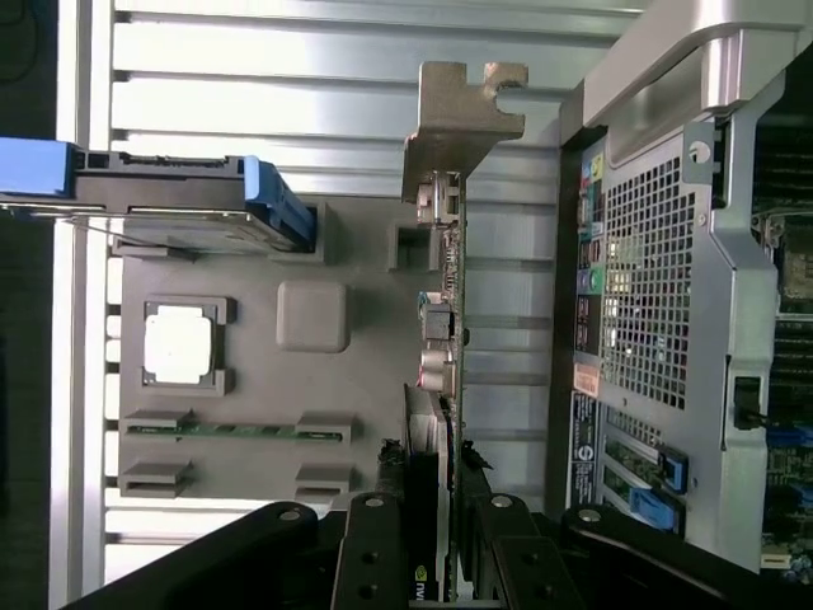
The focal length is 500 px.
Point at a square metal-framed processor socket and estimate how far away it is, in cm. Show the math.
Location: (184, 327)
Edge pixels: (186, 396), (190, 297)
Apparent size = sqrt((190 - 186)**2 + (396 - 297)**2) = 99 px
Physical size ~ 6.5 cm
Distance from the camera = focal length * physical size / apparent size = 500 * 6.5 / 99 = 32.8 cm
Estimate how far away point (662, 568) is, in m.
0.084
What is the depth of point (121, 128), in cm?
34.1
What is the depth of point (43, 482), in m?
1.211
